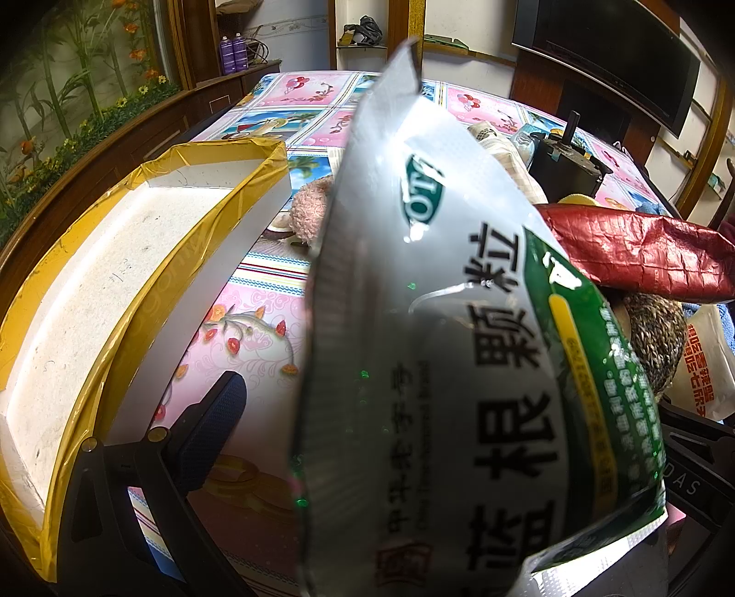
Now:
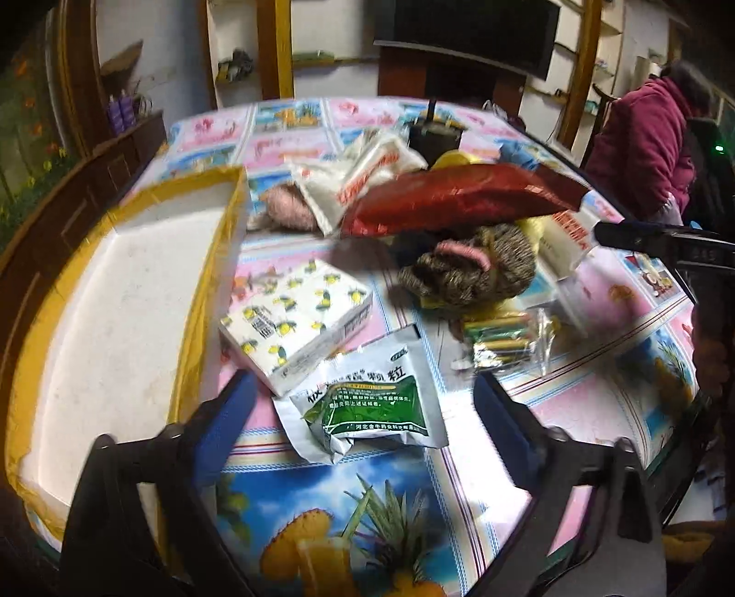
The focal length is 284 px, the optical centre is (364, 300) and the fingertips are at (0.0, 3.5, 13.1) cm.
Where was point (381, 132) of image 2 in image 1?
[495, 135]
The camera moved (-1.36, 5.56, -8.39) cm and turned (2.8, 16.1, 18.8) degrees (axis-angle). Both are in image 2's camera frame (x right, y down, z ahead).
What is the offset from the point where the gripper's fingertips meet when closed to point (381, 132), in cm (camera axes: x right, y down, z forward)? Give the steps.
Match in image 1: (495, 135)
Lens distortion: too large to triangulate
Depth by eye: about 23.4 cm
Right of the camera: about 1.6 cm
Down from the camera: about -15.9 cm
From the fingertips = (right, down, depth) - fingertips = (1.6, -15.9, 23.4) - (0.0, 3.5, 13.1) = (1.6, -19.4, 10.3) cm
Between the fingers? no
